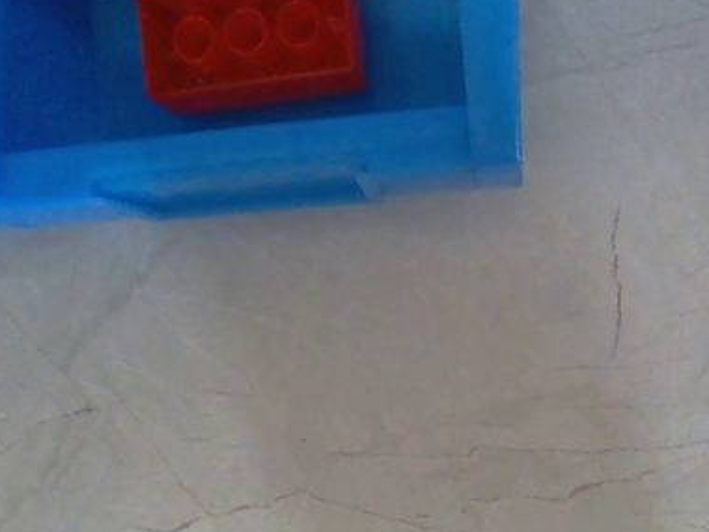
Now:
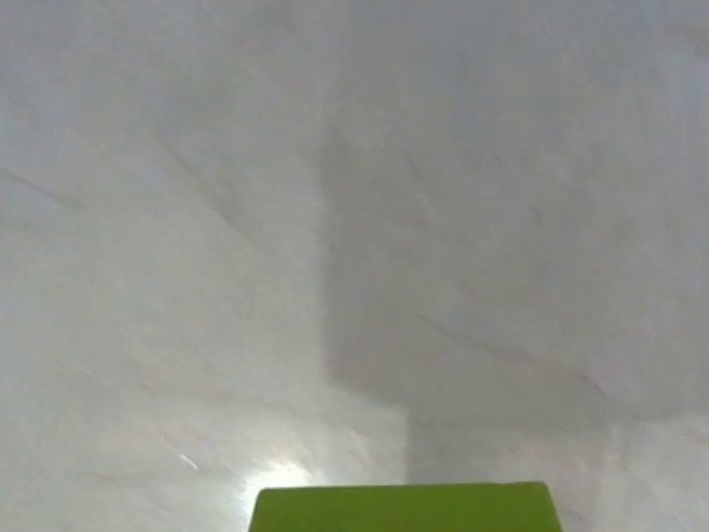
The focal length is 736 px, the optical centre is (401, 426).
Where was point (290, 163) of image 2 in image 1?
out of view
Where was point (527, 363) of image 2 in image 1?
out of view
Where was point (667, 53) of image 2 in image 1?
[129, 531]
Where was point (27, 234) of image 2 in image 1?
out of view
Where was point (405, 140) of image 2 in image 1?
out of view
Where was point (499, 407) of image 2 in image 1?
out of view
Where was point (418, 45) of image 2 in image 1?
out of view
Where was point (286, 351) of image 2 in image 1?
out of view
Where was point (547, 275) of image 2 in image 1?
out of view
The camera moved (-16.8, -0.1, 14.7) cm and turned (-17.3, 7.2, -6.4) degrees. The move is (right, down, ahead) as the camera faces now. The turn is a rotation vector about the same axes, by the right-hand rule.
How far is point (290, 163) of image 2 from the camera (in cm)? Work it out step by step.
Same point in image 1: out of view, so can't triangulate
Estimated depth ≈ 11.2 cm
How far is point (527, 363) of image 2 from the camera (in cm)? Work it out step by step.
Same point in image 1: out of view, so can't triangulate
Estimated depth ≈ 12.2 cm
